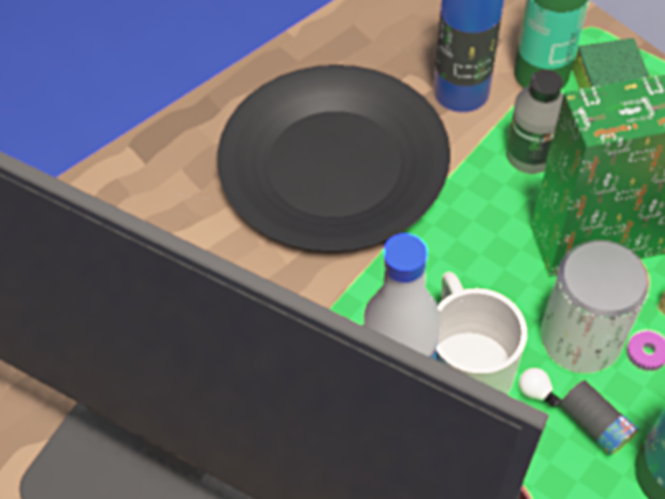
Q: Find which of the plate @ (333, 157) and the box @ (654, 160) lies farther from the camera.
A: The plate
Q: Find which of point (593, 30) and the mug @ (479, 335) lies farther from the camera.
A: Point (593, 30)
Q: Find which of point (547, 53) and point (66, 386) lies farther from the camera.
A: Point (547, 53)
Q: Does the gap between the lens and point (529, 261) exceed 50 cm?
A: Yes
